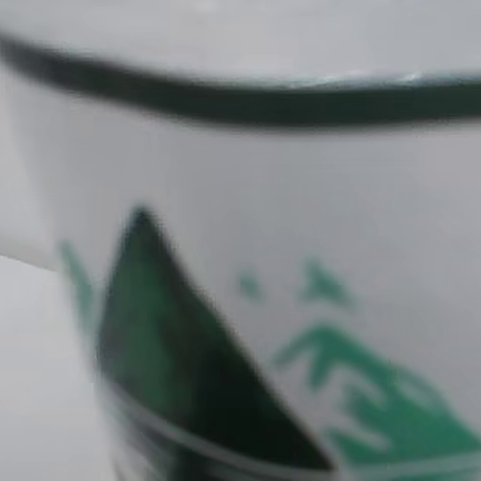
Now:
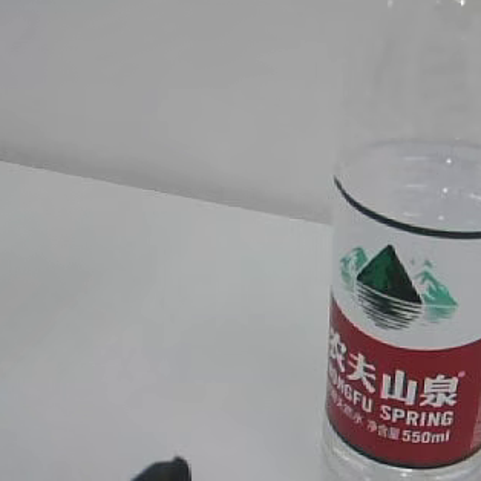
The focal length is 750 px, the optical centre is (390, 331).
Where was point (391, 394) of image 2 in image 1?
out of view
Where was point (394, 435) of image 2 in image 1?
out of view
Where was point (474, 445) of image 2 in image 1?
out of view
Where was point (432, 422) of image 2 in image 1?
out of view
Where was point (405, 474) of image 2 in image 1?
out of view
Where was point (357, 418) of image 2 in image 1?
out of view
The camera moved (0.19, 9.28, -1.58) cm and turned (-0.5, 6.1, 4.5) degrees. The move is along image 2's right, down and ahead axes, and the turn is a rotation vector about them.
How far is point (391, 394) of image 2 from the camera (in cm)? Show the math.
Match in image 1: out of view, so can't triangulate
Estimated depth: about 23.6 cm
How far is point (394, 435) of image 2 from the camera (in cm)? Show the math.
Match in image 1: out of view, so can't triangulate
Estimated depth: about 24.5 cm
